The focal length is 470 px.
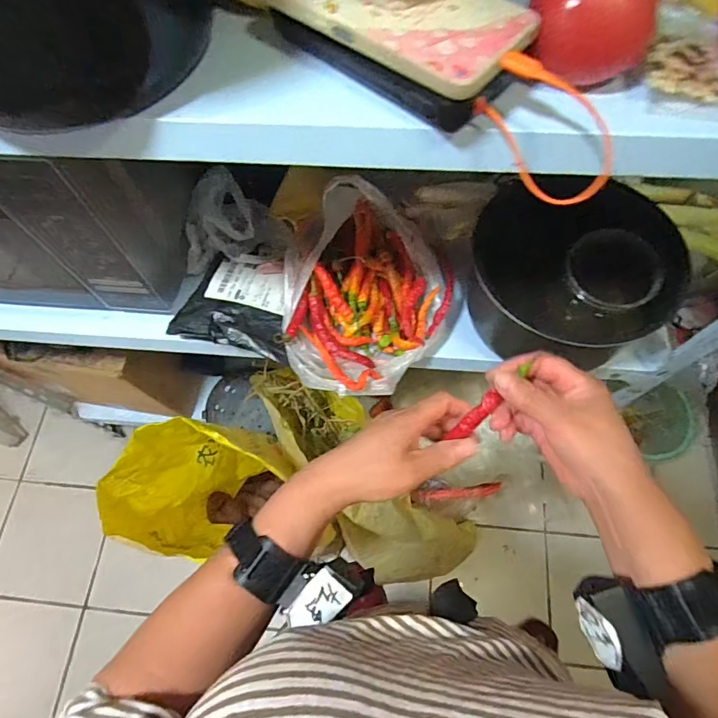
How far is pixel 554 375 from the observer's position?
14.24 inches

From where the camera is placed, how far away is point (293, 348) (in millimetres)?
609

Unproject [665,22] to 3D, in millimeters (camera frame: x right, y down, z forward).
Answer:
(197, -217, 301)

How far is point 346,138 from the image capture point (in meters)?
0.33

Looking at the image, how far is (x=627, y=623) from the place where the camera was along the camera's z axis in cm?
29.7

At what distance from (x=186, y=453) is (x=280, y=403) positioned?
0.21 m

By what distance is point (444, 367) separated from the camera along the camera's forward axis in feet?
2.12

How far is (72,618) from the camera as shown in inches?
48.59

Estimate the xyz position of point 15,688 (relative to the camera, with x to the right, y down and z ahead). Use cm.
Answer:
(-85.5, 82.1, 116.5)

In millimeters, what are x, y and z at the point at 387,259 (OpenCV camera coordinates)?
(39, -135, 632)

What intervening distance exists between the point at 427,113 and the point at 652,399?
117.1cm

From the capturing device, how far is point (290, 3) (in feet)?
0.96

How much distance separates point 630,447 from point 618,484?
28 millimetres

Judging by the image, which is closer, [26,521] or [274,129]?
[274,129]

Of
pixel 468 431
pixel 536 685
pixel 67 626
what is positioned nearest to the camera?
pixel 536 685

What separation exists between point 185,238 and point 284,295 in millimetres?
174

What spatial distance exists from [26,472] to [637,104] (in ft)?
5.53

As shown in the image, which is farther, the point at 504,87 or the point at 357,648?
the point at 504,87

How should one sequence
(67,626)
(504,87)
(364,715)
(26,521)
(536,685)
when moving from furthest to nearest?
(26,521) → (67,626) → (504,87) → (536,685) → (364,715)

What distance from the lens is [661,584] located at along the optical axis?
12.09 inches

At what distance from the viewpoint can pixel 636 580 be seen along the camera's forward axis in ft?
1.05

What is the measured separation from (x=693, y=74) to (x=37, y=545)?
1.65 meters

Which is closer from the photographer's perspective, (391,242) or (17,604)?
(391,242)
